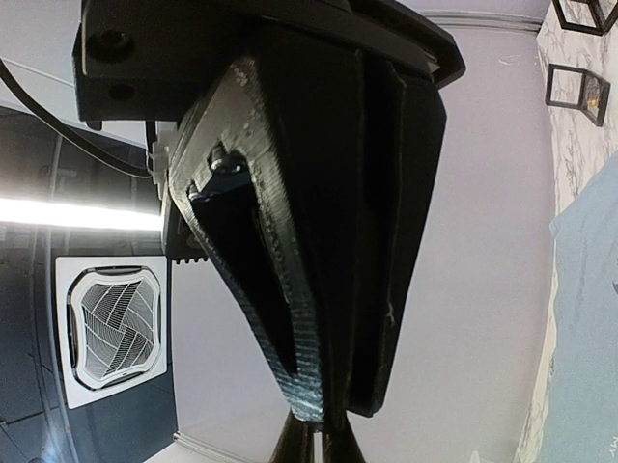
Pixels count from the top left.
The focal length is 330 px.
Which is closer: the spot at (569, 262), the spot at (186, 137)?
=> the spot at (186, 137)
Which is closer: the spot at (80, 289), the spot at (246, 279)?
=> the spot at (246, 279)
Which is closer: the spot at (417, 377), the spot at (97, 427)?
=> the spot at (417, 377)
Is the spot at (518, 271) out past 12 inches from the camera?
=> yes
